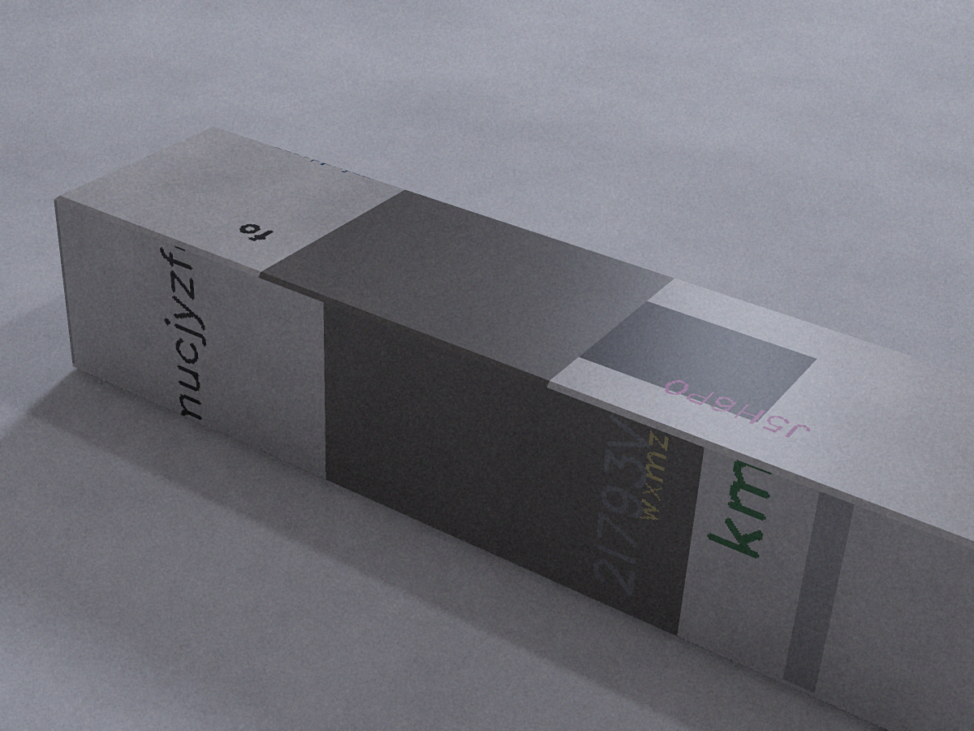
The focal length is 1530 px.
What distance separates pixel (944, 642) from the camera in inches?
Answer:
8.4 in
I'd like the distance from the camera to pixel (45, 607). In inches, please.
Answer:
9.5 in
I want to know how far pixel (647, 17) is from the camera. In inches, please.
Answer:
19.7 in
how far is it pixel (270, 266) to pixel (45, 607)
In inches, please.
Answer:
2.7 in
How much distance separates the camera from pixel (351, 525) in inches?
Answer:
10.4 in
Estimate the distance from the camera to pixel (579, 602). In inches, please.
Answer:
9.8 in
depth of pixel (597, 557)
In inches, please.
Answer:
9.6 in
